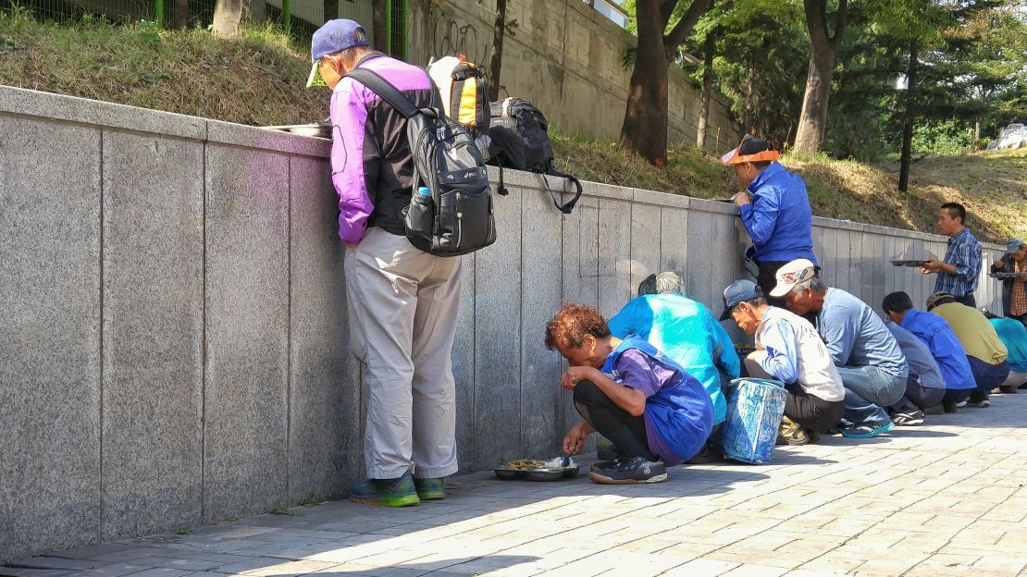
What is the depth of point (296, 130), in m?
5.730
